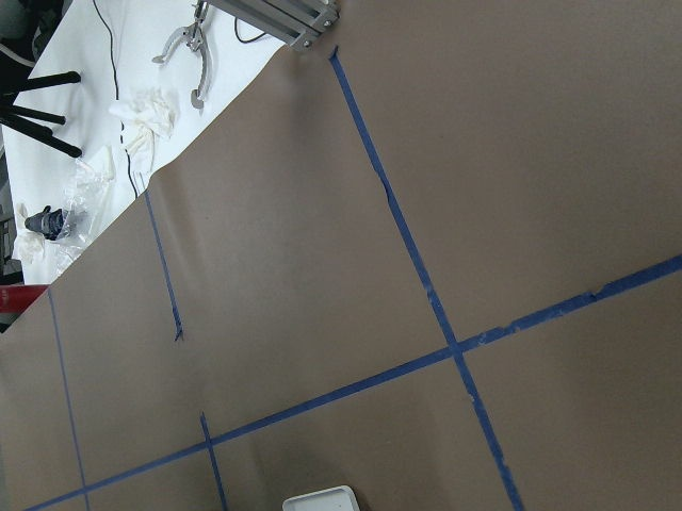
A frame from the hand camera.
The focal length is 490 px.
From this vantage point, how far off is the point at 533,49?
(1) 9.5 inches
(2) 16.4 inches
2
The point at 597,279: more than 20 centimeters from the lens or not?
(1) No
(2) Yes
2
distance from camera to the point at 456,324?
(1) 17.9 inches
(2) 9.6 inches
1
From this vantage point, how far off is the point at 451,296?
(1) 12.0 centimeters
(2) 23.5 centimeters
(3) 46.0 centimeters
3
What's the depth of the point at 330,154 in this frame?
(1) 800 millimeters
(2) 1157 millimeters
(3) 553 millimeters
3
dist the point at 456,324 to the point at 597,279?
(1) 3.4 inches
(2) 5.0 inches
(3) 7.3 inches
2
